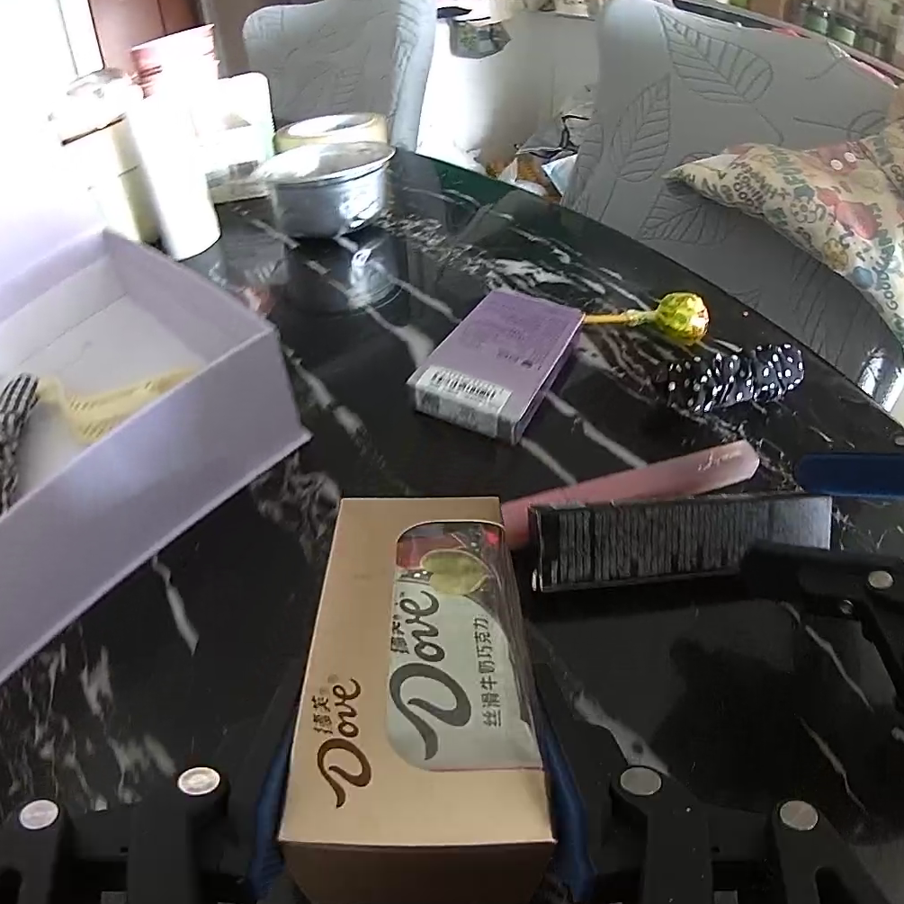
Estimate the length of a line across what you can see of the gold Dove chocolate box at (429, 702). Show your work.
Physical size ~ 4.1 cm
Edge pixels: (300, 702), (531, 702)
Size in pixels = 531 - 300 = 231 px
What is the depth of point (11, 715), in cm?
16.2
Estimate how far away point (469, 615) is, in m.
0.111
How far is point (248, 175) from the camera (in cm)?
39.3
